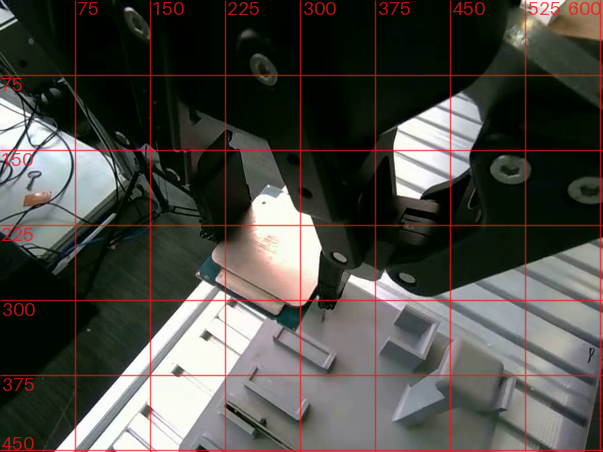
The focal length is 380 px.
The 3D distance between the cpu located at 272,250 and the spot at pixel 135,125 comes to 0.065 metres.
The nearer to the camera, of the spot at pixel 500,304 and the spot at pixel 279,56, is the spot at pixel 279,56.
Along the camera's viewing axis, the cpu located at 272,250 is 0.144 metres out.
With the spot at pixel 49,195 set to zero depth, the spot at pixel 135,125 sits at -1.226 metres.
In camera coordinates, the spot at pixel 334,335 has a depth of 0.352 metres.
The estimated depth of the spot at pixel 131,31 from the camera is 0.068 metres.
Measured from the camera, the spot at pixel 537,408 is 0.325 metres away.
